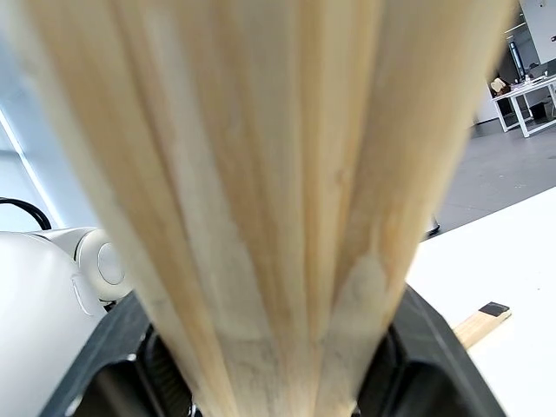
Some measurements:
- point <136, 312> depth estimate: 6.2 centimetres
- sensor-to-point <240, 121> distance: 4.4 centimetres
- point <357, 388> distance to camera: 6.4 centimetres
